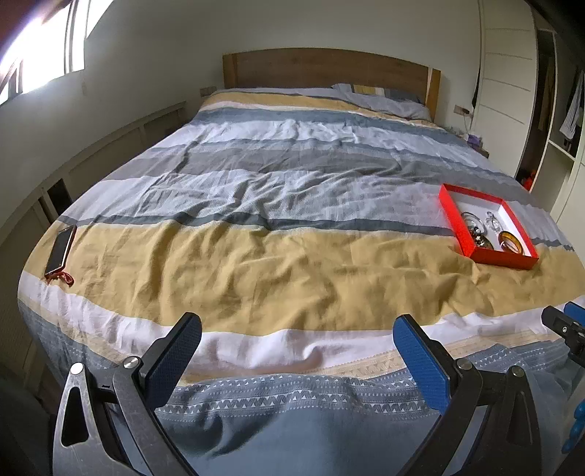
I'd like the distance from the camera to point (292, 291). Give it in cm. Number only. 25.3
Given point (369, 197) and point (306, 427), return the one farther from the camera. point (369, 197)
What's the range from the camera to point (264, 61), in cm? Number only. 134.2
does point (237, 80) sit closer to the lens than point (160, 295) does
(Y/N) N
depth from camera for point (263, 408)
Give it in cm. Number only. 15.1
